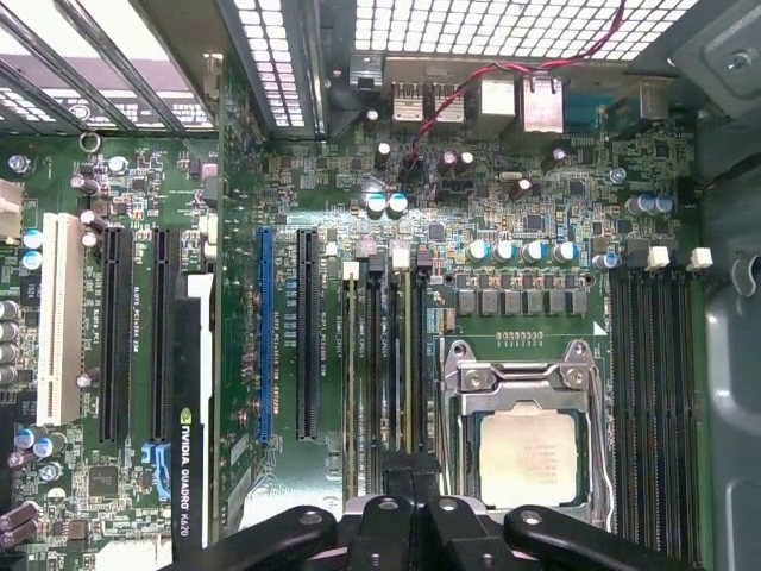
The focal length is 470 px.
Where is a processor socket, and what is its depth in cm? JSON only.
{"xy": [523, 441], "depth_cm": 20.5}
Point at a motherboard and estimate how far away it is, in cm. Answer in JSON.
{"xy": [334, 179], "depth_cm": 21.3}
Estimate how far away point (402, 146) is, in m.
0.215
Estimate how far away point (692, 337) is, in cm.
22.0
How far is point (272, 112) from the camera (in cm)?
18.5
